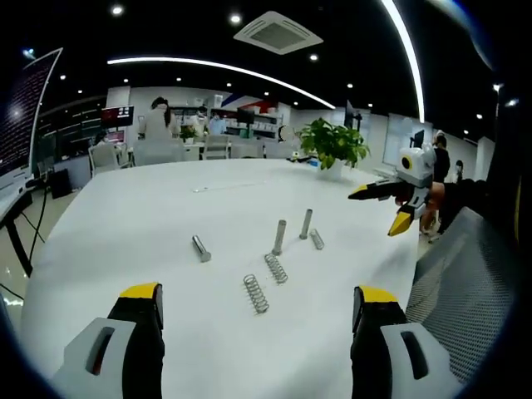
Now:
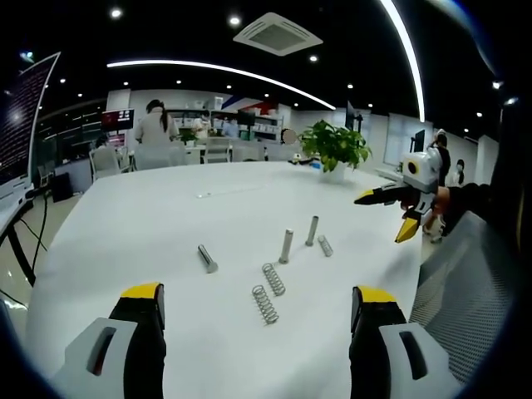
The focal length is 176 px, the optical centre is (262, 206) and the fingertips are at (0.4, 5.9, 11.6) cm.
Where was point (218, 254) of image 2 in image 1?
[212, 245]
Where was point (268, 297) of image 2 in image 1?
[260, 286]
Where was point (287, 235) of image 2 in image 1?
[280, 226]
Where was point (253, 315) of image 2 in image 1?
[245, 304]
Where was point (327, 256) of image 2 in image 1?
[319, 249]
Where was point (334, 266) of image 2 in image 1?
[327, 259]
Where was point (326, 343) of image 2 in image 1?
[324, 340]
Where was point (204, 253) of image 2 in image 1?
[198, 243]
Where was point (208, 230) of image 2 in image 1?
[203, 223]
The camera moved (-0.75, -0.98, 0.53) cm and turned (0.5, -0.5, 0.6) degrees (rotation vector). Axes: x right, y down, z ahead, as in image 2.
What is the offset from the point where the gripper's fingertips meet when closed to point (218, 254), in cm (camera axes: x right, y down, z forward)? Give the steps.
Match in image 1: (212, 245)
Lens distortion: small
Without the rotation = (212, 245) rotated by (-0.5, 0.5, -0.6) degrees = (214, 247)
Shift in y = 247 - 254 = -7 px, too small to triangulate
Estimated depth ≈ 27.5 cm
Right of the camera ≈ -7.3 cm
Down from the camera ≈ 7.8 cm
From the fingertips = (right, down, depth) - fingertips = (-7.3, 7.8, 27.5) - (0.4, 5.9, 11.6) = (-7.7, 1.9, 15.9) cm
Between the fingers? no
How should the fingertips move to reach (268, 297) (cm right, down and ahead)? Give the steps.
Match in image 1: (260, 286)
Lens distortion: small
Without the rotation = (260, 286) rotated by (-0.5, 0.5, -0.6) degrees = (262, 288)
Shift in y = 288 - 297 = -9 px, too small to triangulate
Estimated depth ≈ 20.4 cm
Right of the camera ≈ 0.8 cm
Down from the camera ≈ 11.5 cm
From the fingertips = (right, down, depth) - fingertips = (0.8, 11.5, 20.4) - (0.4, 5.9, 11.6) = (0.4, 5.6, 8.8) cm
Between the fingers? no
